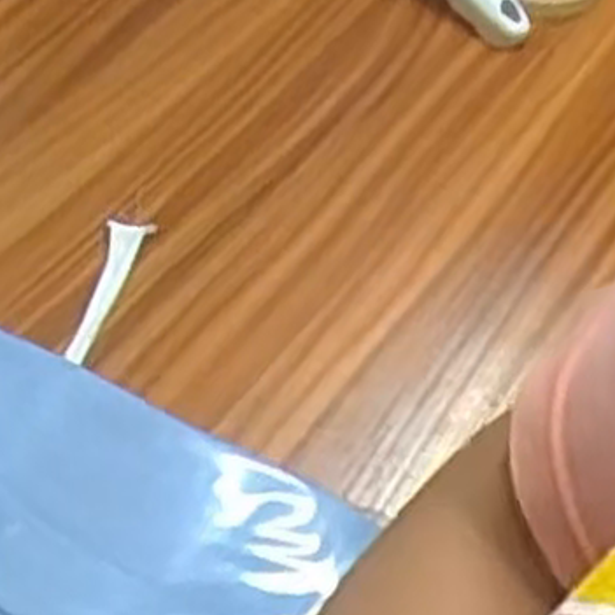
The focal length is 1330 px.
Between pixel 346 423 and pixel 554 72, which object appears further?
pixel 554 72

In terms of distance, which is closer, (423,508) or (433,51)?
(423,508)

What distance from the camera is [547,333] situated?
25.04 inches

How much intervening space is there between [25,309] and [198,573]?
0.530 ft

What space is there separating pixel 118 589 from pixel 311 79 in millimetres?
330

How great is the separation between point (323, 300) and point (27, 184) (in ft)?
0.505

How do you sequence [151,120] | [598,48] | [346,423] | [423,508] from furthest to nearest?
[598,48] → [151,120] → [346,423] → [423,508]

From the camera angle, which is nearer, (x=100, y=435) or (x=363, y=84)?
(x=100, y=435)

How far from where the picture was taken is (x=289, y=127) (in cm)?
69.5

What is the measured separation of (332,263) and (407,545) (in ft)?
0.991

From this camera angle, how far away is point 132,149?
2.172ft

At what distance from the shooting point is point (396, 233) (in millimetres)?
664

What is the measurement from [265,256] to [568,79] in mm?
218

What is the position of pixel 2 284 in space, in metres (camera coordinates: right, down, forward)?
(-0.140, -0.010, 0.602)

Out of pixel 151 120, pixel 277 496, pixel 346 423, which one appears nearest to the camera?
pixel 277 496

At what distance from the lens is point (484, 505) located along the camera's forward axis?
34.5cm

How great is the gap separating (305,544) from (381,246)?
0.189m

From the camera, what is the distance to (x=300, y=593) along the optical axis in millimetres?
507

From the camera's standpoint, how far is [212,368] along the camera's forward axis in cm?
58.9

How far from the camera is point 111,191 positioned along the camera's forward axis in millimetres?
644

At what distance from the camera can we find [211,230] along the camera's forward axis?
2.120ft

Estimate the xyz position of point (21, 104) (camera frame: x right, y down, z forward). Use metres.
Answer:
(-0.148, -0.105, 0.675)

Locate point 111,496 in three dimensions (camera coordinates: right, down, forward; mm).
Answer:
(-75, 72, 511)
